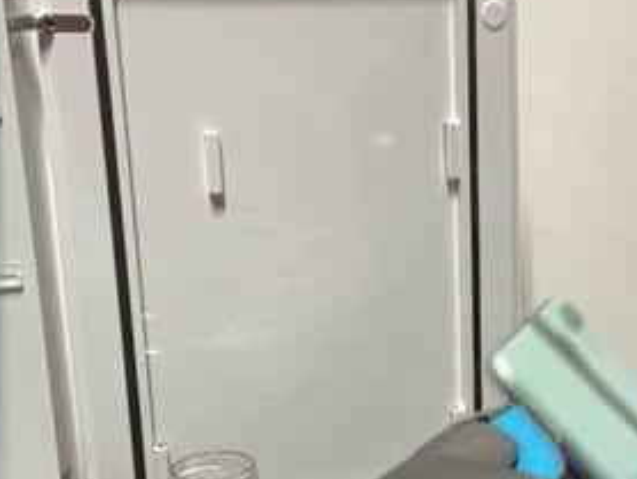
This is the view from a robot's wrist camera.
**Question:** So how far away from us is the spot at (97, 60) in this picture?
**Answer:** about 54.5 centimetres

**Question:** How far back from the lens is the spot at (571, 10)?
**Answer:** about 71.1 centimetres

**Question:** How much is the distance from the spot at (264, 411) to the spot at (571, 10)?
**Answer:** about 34.8 centimetres

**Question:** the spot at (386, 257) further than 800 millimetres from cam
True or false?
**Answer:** false

